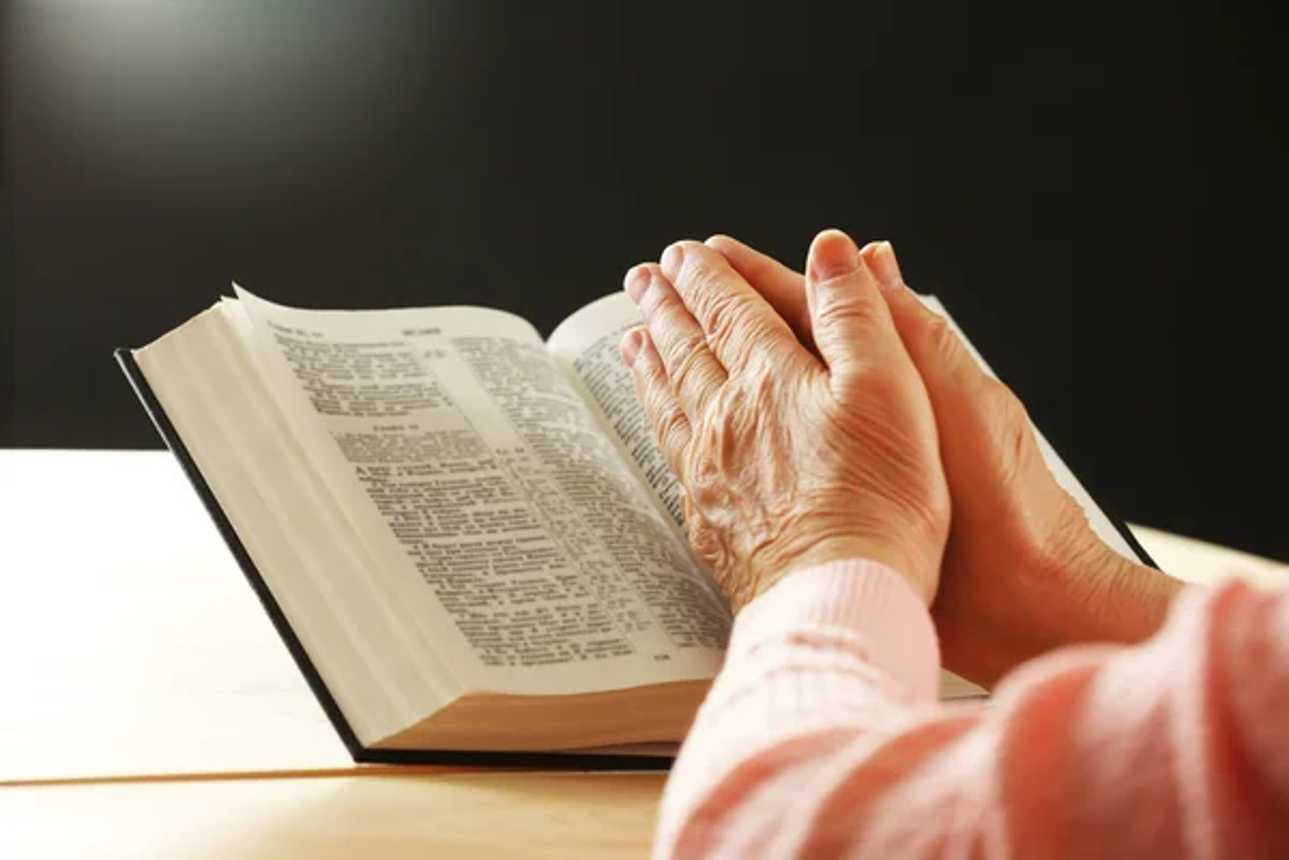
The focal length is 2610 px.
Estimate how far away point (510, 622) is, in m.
0.811
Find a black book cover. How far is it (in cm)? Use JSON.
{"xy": [314, 676], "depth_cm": 77.9}
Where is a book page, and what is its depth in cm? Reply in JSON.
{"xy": [493, 497], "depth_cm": 86.9}
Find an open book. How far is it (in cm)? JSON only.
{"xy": [454, 521], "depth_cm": 84.9}
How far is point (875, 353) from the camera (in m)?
0.825
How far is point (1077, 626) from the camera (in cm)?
84.5
